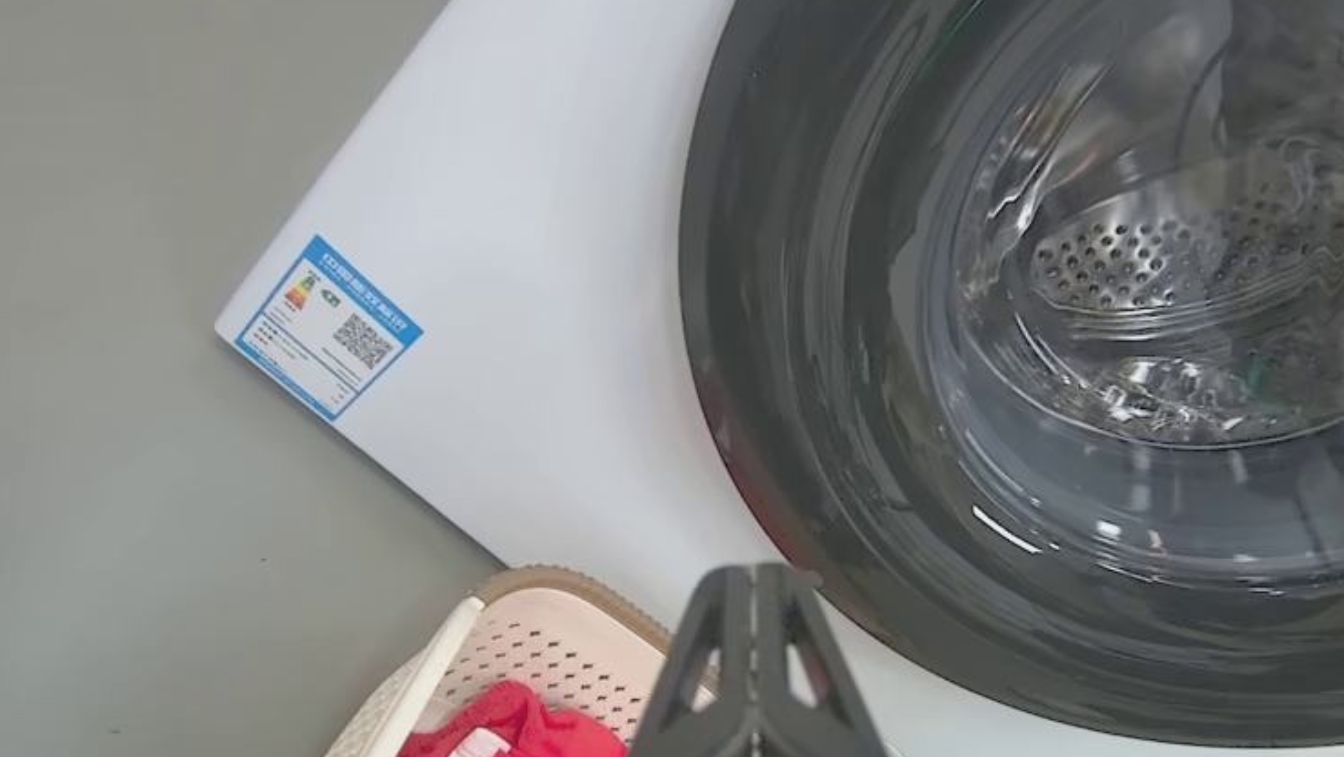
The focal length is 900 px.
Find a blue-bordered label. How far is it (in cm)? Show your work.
Pixel: (326, 337)
Edge pixels: (275, 289), (374, 377)
Apparent size = √((374 − 275)² + (377 − 289)²) = 132 px
Actual size ≈ 7.5 cm
Depth = focal length × actual size / apparent size = 900 × 7.5 / 132 = 51.1 cm
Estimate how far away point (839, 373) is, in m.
0.43
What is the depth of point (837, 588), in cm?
49.6
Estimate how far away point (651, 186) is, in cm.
41.1
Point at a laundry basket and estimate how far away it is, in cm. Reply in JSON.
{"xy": [544, 628], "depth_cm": 50.8}
